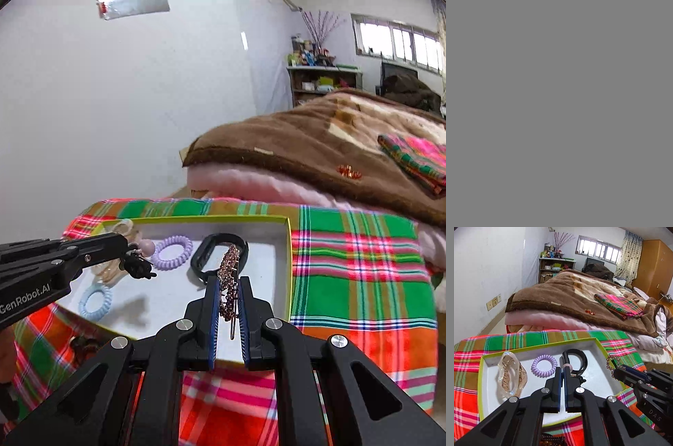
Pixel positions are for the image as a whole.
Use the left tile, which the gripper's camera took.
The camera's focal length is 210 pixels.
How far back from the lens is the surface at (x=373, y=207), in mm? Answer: About 297 millimetres
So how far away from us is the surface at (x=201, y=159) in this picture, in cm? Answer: About 46.7 centimetres
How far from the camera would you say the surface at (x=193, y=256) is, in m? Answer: About 0.220 metres
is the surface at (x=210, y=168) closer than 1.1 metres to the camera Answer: Yes
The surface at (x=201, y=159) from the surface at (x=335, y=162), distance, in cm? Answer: About 30.1 centimetres
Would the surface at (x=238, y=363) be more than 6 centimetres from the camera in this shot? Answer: Yes
